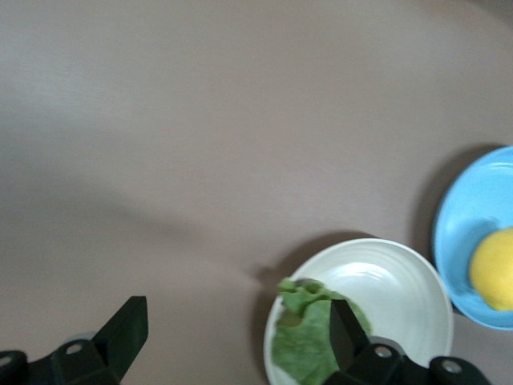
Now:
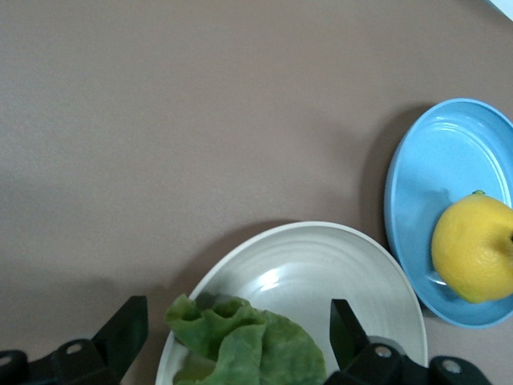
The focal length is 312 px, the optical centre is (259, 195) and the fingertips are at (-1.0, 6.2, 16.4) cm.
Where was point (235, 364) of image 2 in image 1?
[314, 321]
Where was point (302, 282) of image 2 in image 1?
[364, 276]
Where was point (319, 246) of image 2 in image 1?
[378, 253]
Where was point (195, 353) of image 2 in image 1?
[290, 311]
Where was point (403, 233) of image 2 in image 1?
[448, 250]
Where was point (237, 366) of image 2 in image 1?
[315, 323]
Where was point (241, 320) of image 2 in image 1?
[320, 296]
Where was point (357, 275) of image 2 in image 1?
[405, 277]
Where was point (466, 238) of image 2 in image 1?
[497, 262]
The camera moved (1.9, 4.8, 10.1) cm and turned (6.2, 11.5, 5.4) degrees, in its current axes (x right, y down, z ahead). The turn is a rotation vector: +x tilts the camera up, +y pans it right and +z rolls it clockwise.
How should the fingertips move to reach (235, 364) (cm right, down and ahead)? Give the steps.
Same point in image 1: (314, 321)
Lens distortion: small
Without the rotation = (314, 321) rotated by (-6.2, -11.5, -5.4) degrees = (266, 356)
Shift in x = 266 - 235 = 31 px
Pixels from centre = 266 - 259 = 7 px
Depth = (focal length * move right - pixels from centre * move ahead) / shift = (312 * 1.9 - 7 * 10.1) / 31 = (592.8 - 70.7) / 31 = 522.1 / 31 = 16.8 cm
Right of the camera = (x - centre x) * depth / focal length = (235 - 259) * 16.8 / 312 = -1.3 cm
Down from the camera = (y - centre y) * depth / focal length = (364 - 195) * 16.8 / 312 = 9.1 cm
From the fingertips = (right, down, depth) - fingertips = (-1.3, 9.1, 16.8) - (-1.0, 6.2, 16.4) = (-0.3, 2.9, 0.4) cm
If I closed now, would that point be between the fingertips? no
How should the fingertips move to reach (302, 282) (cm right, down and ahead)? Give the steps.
Same point in image 1: (364, 276)
Lens distortion: small
Without the rotation = (364, 276) rotated by (-6.2, -11.5, -5.4) degrees = (309, 301)
Shift in y = 301 - 282 = 19 px
Pixels from centre = 301 - 195 = 106 px
Depth = (focal length * move down - pixels from centre * move ahead) / shift = (312 * 4.8 - 106 * 10.1) / 19 = (1497.6 - 1070.6) / 19 = 427 / 19 = 22.5 cm
Right of the camera = (x - centre x) * depth / focal length = (302 - 259) * 22.5 / 312 = 3.1 cm
Down from the camera = (y - centre y) * depth / focal length = (282 - 195) * 22.5 / 312 = 6.3 cm
From the fingertips = (right, down, depth) - fingertips = (3.1, 6.3, 22.5) - (-1.0, 6.2, 16.4) = (4.1, 0.1, 6.1) cm
If I closed now, would that point be between the fingertips? no
